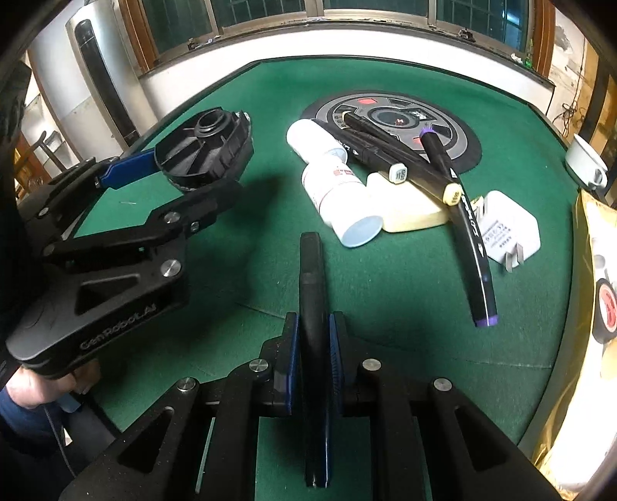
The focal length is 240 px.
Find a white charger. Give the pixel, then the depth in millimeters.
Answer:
(508, 231), 109 millimeters

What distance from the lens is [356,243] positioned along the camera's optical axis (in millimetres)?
145

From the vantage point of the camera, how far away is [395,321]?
0.125 meters

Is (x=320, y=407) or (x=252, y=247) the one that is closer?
(x=320, y=407)

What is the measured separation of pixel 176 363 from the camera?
123 mm

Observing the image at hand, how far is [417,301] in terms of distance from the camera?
0.129m

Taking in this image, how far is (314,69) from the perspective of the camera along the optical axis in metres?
0.394

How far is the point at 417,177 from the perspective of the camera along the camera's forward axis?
5.34 inches

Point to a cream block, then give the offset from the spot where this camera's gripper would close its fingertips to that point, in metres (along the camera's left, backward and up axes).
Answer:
(408, 208), offset (-0.062, -0.010, 0.070)

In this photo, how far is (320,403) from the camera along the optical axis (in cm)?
9.7

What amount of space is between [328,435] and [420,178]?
0.156 metres

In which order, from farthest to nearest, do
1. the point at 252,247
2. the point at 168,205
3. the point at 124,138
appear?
the point at 124,138 → the point at 252,247 → the point at 168,205

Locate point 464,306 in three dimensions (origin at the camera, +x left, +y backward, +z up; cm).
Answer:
(-9.6, -12.3, -2.8)

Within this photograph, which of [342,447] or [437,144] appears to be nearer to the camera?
[342,447]

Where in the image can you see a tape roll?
[607,304]

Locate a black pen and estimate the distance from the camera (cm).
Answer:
(311, 269), 13.1 cm

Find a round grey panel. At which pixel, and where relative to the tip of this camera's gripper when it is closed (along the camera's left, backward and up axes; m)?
(393, 115), offset (-0.104, -0.113, 0.217)

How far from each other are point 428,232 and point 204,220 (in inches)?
5.58

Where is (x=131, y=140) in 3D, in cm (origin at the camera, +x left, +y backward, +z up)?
(123.8, -114.2, 84.2)

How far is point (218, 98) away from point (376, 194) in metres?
0.415

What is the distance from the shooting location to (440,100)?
0.910 feet

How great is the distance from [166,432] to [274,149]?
0.241m
